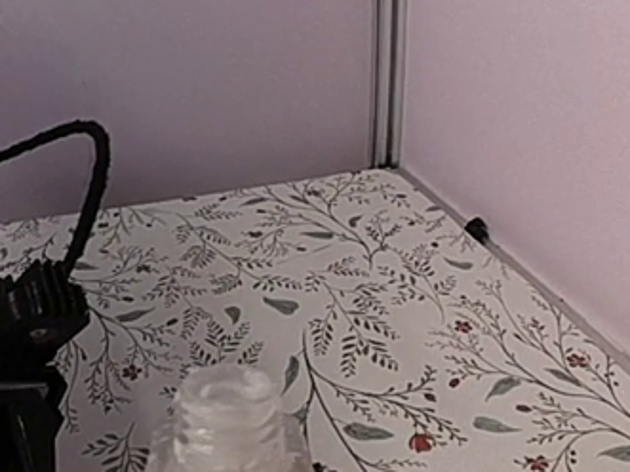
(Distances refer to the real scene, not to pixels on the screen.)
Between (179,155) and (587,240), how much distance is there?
1.472ft

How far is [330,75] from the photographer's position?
0.748 m

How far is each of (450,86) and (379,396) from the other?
372mm

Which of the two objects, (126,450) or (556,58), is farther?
(556,58)

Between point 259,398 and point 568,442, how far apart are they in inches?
14.56

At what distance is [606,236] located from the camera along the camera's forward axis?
495 mm

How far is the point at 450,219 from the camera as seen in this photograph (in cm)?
64.8

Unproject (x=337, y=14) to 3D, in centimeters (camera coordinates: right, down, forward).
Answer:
(3.0, -25.3, 71.5)

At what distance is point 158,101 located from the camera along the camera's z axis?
2.256ft

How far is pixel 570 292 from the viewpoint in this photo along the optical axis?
0.545 m

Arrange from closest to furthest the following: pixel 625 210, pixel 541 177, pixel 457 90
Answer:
pixel 625 210 → pixel 541 177 → pixel 457 90

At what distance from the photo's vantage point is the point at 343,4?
2.337 ft

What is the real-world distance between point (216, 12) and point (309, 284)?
0.323 m

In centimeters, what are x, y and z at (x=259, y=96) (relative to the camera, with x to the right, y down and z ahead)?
(-6.2, -16.0, 72.8)

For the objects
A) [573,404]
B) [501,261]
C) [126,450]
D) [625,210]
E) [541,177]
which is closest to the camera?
[126,450]

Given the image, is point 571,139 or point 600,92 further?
point 571,139

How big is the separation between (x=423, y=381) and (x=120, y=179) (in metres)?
0.436

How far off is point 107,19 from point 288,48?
0.207 meters

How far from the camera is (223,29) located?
26.63 inches

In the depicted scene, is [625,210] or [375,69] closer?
[625,210]

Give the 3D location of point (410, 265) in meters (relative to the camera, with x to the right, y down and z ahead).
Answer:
(0.084, 0.026, 0.571)

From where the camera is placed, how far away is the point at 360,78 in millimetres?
764

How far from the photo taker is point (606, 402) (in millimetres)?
413
